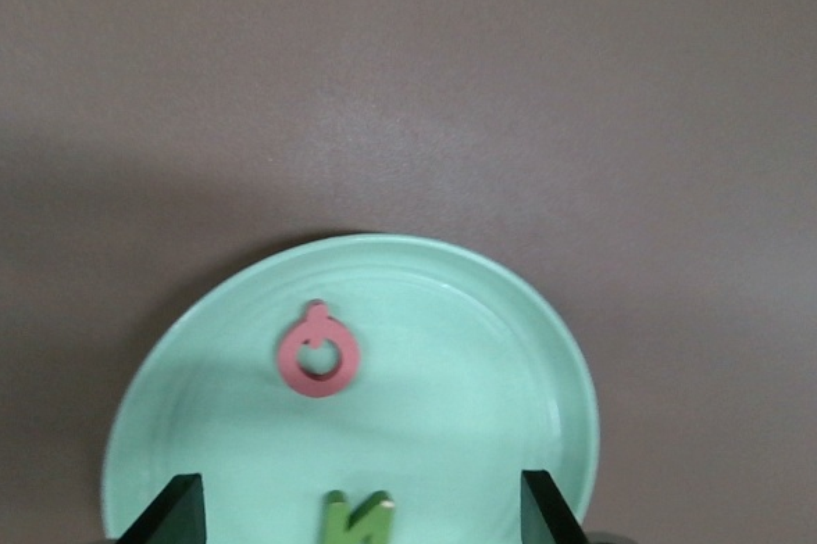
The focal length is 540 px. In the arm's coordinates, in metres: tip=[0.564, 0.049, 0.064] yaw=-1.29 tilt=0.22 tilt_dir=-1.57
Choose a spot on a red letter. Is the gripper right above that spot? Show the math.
Red letter: at (320, 358)
Where the gripper would land: (337, 399)
Error right in the picture ≈ -0.007 m
Error up in the picture ≈ 0.019 m
Picture right, in the arm's axes = (cos(yaw), sin(yaw)) = (cos(-1.29), sin(-1.29)) = (0.277, -0.961)
Picture up, in the arm's axes = (-sin(yaw), cos(yaw)) = (0.961, 0.277)
Move = error right × picture right + error up × picture up = -0.007 × (0.277, -0.961) + 0.019 × (0.961, 0.277) = (0.016, 0.012) m
New position = tip + move = (0.564, 0.049) + (0.016, 0.012) = (0.580, 0.061) m
Distance to move = √(0.016² + 0.012²) = 0.02000 m
Lined up (within 0.02 m)? 0.02000 ≥ 0.02, so no
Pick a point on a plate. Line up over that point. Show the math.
Plate: at (507, 353)
Where the gripper would land: (337, 399)
Error right in the picture ≈ 0.076 m
Error up in the picture ≈ 0.015 m
Picture right, in the arm's axes = (cos(yaw), sin(yaw)) = (cos(-1.29), sin(-1.29)) = (0.277, -0.961)
Picture up, in the arm's axes = (-sin(yaw), cos(yaw)) = (0.961, 0.277)
Move = error right × picture right + error up × picture up = 0.076 × (0.277, -0.961) + 0.015 × (0.961, 0.277) = (0.035, -0.069) m
New position = tip + move = (0.564, 0.049) + (0.035, -0.069) = (0.599, -0.020) m
Distance to move = √(0.035² + (-0.069)²) = 0.077 m
Lined up before the move (within 0.02 m)? 0.077 ≥ 0.02, so no
